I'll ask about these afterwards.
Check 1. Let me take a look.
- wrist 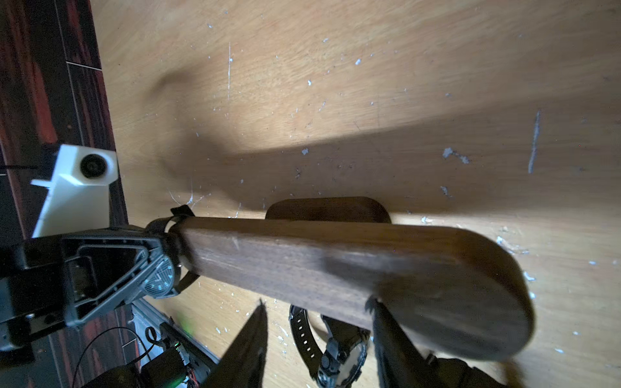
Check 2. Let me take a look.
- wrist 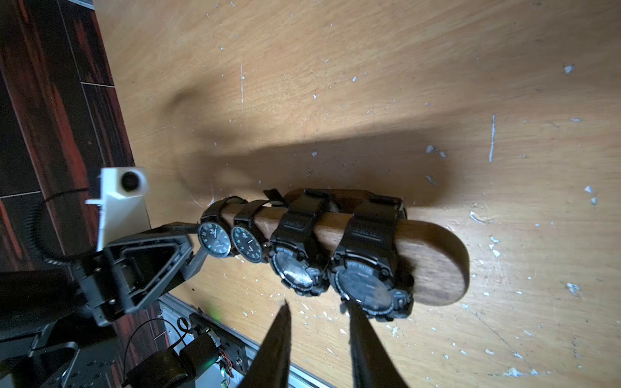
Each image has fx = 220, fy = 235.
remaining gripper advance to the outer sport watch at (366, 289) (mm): 30
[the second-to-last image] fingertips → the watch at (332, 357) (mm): 98
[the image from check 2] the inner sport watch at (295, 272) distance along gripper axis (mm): 57
